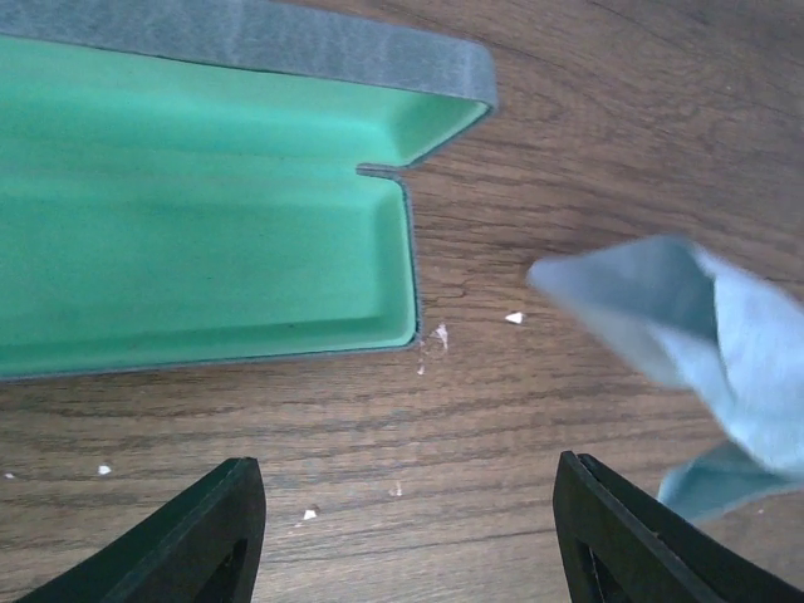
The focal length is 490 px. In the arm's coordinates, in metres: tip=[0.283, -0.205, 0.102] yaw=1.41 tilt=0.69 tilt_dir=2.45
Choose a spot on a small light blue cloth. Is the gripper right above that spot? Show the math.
Small light blue cloth: pixel (724, 354)
Going straight down, the gripper lands at: (312, 436)
Gap right in the image: about 0.103 m
Gap up in the image: about 0.027 m
Image right, in the arm's axes = (cos(yaw), sin(yaw)) = (cos(1.41), sin(1.41)) = (0.160, 0.987)
Image up, in the arm's axes = (-sin(yaw), cos(yaw)) = (-0.987, 0.160)
Move = gap right * image right + gap up * image up = 0.103 * (0.160, 0.987) + 0.027 * (-0.987, 0.160) = (-0.010, 0.106) m
Target = tip + move = (0.283, -0.205) + (-0.010, 0.106) = (0.273, -0.099) m
Length of the move = sqrt((-0.010)^2 + 0.106^2) = 0.106 m
Lined up (within 0.02 m)? 0.106 >= 0.02, so no
